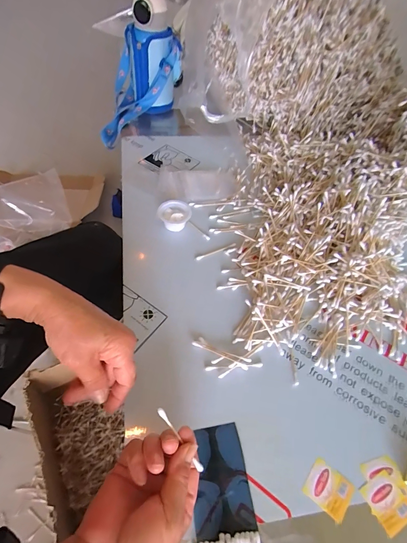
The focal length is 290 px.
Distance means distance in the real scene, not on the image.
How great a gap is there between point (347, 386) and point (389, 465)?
8.5cm

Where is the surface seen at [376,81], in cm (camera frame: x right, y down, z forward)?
(34.2, -37.6, 58.7)

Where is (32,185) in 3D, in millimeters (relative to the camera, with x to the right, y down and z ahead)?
(-579, -290, 975)

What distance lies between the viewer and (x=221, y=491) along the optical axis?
298 mm

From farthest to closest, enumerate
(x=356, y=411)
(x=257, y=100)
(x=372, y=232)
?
(x=257, y=100), (x=372, y=232), (x=356, y=411)

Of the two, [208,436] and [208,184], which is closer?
[208,436]

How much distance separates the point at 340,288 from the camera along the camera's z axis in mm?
431

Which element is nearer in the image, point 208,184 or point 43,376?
point 208,184

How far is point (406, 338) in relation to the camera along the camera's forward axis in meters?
0.413

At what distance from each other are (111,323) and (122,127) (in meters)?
0.562

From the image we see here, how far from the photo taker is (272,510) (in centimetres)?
29.4

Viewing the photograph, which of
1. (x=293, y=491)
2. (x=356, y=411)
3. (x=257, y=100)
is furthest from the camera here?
(x=257, y=100)

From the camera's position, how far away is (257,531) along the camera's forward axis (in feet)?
0.926

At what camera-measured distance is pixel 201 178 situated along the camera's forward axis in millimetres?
570

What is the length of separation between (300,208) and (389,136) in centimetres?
24.5

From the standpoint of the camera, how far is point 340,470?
0.319 m

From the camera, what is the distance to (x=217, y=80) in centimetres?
63.0

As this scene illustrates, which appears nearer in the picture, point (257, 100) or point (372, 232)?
point (372, 232)

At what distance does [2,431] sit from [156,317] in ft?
1.962

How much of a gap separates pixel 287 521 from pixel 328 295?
0.892 feet

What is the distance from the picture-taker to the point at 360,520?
295mm

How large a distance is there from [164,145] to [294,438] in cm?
57.6

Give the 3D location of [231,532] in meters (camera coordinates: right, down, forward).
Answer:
(0.026, 0.248, 0.279)
